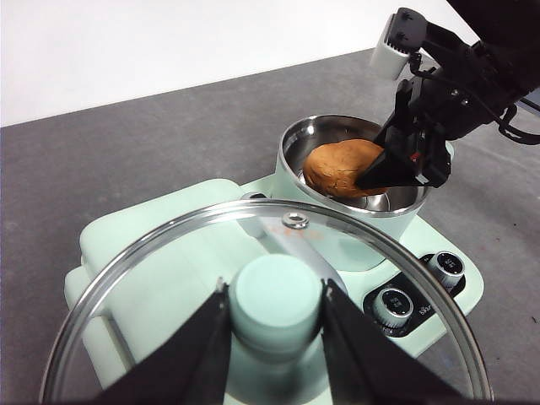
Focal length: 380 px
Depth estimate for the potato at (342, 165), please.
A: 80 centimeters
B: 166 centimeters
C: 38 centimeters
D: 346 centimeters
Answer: C
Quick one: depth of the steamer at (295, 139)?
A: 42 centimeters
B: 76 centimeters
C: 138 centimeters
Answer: A
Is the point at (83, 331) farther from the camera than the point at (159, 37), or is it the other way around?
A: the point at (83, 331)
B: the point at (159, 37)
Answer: B
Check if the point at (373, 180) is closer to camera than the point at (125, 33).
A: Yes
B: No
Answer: A
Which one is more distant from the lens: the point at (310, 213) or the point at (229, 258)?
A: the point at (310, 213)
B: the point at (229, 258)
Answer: B
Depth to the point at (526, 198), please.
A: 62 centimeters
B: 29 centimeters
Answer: A
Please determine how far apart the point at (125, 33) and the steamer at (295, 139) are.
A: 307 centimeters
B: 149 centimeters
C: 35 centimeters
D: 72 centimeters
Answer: C
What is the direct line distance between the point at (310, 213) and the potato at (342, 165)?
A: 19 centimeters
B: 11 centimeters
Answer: A
